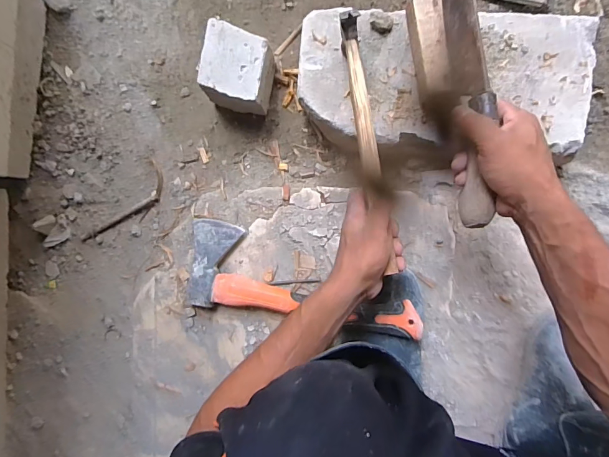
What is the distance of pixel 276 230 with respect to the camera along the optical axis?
2.094 ft

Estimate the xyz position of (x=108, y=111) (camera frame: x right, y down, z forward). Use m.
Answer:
(-0.369, -0.221, 0.725)

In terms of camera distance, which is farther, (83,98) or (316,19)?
(83,98)

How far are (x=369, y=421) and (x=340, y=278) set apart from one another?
0.224m

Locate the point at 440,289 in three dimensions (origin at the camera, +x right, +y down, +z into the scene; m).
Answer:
(0.213, 0.096, 0.605)

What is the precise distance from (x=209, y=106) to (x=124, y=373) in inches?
19.94

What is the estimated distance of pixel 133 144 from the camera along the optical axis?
720 millimetres

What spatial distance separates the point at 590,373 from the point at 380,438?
0.911 feet

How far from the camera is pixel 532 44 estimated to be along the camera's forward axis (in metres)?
0.564

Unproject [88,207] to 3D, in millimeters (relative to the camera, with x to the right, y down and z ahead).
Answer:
(-405, -39, 723)

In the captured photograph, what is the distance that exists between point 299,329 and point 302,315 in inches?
0.61

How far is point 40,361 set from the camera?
28.05 inches

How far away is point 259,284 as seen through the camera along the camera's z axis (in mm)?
613

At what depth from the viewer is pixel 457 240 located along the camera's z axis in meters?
0.609

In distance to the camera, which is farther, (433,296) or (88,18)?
(88,18)

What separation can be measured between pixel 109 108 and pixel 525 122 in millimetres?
689

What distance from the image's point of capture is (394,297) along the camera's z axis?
55.8 cm

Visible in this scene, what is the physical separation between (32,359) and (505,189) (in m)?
0.824

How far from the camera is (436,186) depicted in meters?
0.634

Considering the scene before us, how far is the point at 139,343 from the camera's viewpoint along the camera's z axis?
0.693 metres
